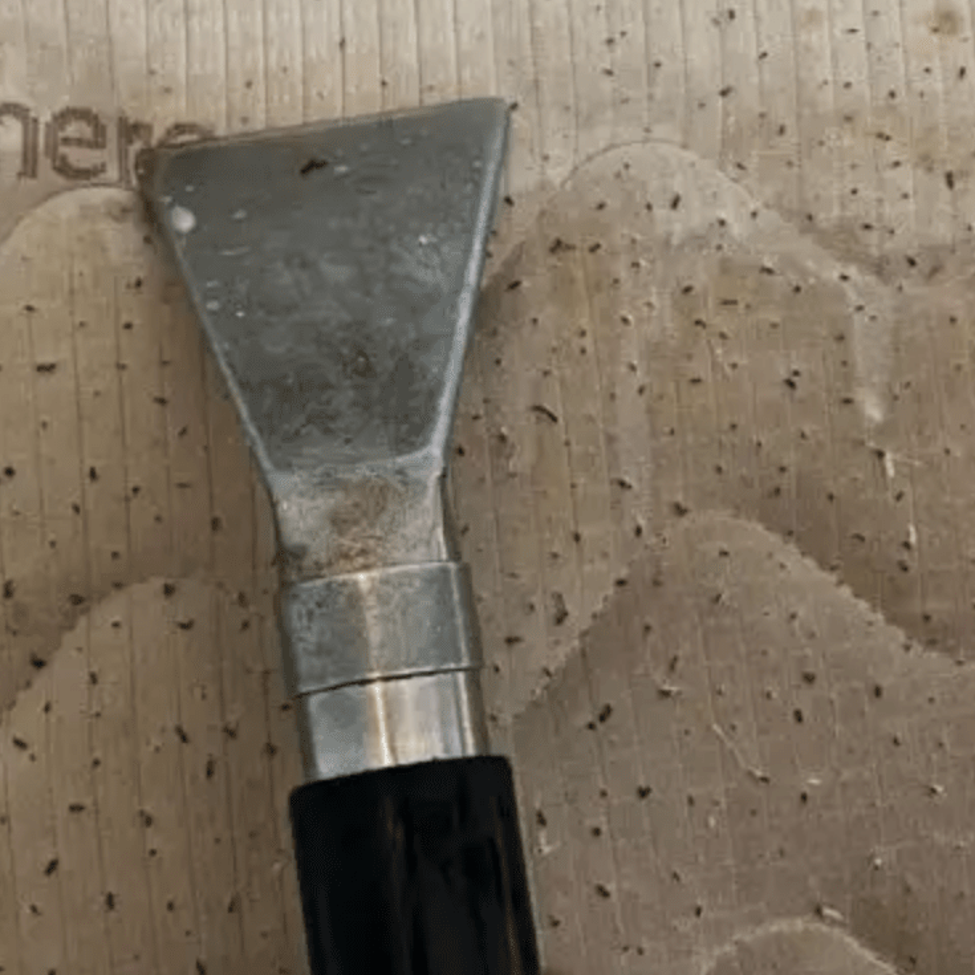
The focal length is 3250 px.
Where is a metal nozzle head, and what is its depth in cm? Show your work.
Position in the image: (344, 313)
Edges: (330, 126), (352, 568)
Apparent size = √((352 - 330)² + (568 - 126)²) = 443 px
Real size ≈ 11.1 cm
Distance = focal length · real size / apparent size = 3250 · 11.1 / 443 = 81.4 cm
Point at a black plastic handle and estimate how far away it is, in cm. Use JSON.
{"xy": [419, 943], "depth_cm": 75.0}
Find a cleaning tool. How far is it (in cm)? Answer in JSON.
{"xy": [380, 601], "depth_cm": 78.6}
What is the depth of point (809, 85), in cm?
87.4
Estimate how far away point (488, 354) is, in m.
0.85
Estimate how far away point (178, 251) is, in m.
0.83
